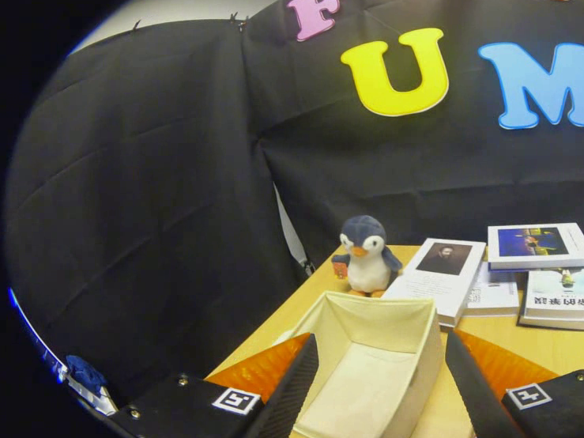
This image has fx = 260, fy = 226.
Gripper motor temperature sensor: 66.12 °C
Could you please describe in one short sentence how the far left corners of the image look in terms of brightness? The far left corners are very dark, as if shaded by the edge of the lens.
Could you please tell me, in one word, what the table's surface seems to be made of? Wood
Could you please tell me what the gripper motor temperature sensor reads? It reads 66.12 °C.
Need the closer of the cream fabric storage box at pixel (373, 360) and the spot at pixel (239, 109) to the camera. the cream fabric storage box at pixel (373, 360)
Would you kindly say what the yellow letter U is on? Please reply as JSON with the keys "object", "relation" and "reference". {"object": "yellow letter U", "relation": "on", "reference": "black curtain"}
